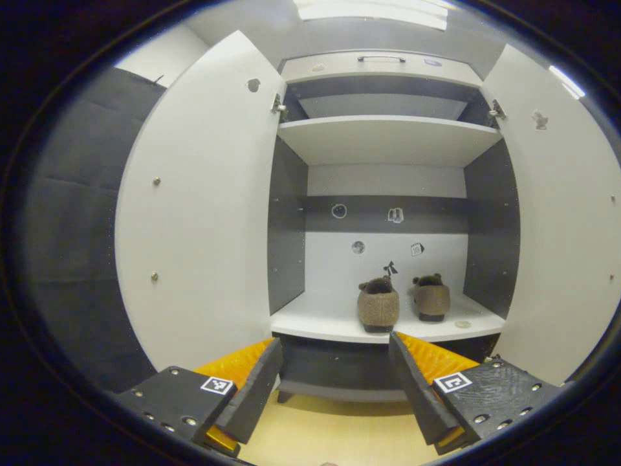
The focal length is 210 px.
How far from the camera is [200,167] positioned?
0.223 metres

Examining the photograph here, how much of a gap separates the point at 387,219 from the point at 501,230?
339mm

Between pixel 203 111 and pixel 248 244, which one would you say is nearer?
pixel 203 111

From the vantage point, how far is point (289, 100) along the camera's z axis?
0.460 meters

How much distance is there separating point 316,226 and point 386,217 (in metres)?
0.219

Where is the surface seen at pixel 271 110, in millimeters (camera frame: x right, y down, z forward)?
(-91, -297, 368)

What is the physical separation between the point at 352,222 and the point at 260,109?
1.452 ft

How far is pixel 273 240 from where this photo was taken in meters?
0.453

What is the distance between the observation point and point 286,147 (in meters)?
0.496

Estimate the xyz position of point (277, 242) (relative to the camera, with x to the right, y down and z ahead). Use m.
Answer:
(-0.075, 0.024, 0.469)

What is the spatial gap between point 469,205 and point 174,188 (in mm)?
705

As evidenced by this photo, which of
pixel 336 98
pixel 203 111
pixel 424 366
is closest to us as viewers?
pixel 424 366

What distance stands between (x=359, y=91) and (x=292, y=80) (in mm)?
200

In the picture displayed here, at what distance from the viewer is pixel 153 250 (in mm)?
166

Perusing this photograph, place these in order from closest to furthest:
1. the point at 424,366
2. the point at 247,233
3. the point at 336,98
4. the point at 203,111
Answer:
the point at 424,366 < the point at 203,111 < the point at 247,233 < the point at 336,98

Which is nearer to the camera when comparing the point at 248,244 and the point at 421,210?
the point at 248,244

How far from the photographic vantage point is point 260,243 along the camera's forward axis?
14.56 inches

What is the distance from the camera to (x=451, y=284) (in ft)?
1.689

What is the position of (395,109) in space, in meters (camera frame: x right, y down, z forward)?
(0.263, -0.458, 0.512)

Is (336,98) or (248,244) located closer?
(248,244)

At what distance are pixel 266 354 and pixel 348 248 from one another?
53.0 cm

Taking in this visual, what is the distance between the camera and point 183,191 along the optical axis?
0.203m

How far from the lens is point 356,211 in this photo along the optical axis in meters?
0.617
